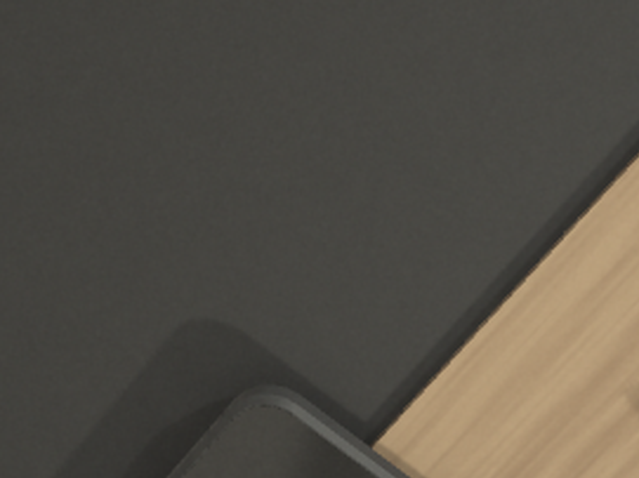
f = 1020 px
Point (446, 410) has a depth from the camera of 9.0 inches.
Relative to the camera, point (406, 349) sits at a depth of 9.0 inches.
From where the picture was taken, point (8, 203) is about 9.0 inches away.
